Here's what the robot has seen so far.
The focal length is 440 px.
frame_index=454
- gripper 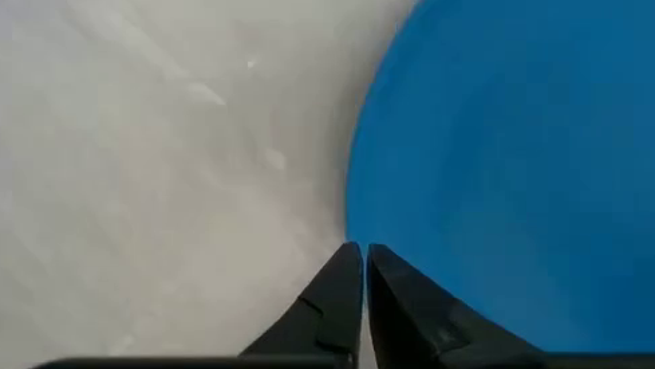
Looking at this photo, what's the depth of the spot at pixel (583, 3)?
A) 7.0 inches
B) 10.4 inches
A)
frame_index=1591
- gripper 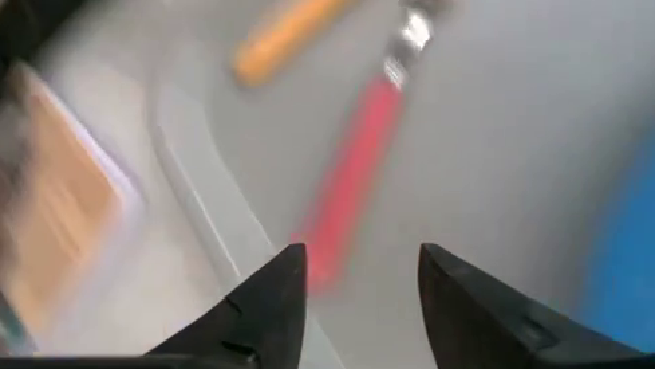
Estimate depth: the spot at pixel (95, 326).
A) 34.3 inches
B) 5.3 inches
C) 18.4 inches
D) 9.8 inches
D)
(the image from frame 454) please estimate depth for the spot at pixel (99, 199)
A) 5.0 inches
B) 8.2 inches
B)
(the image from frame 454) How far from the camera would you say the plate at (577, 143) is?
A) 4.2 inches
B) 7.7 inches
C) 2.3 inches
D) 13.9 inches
B)
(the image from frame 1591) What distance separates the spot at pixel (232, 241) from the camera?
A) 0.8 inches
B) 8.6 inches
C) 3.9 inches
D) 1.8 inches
B)
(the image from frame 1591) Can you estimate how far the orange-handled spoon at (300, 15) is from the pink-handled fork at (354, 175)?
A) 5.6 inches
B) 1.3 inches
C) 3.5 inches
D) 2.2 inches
C)
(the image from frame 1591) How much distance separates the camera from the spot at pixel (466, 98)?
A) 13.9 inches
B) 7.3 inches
B)
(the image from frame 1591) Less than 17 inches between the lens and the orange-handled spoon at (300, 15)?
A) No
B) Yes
B)
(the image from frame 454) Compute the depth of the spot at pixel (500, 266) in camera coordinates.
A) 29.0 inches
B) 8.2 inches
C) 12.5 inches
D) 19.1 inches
B)
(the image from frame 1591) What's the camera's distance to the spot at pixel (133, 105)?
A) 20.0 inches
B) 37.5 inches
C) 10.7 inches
C)
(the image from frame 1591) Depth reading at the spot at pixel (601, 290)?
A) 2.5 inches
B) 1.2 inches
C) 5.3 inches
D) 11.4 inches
C)
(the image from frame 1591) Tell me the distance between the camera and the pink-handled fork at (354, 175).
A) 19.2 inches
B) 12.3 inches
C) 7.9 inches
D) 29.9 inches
C)
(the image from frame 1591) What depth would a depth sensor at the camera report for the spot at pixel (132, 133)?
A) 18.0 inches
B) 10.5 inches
B)
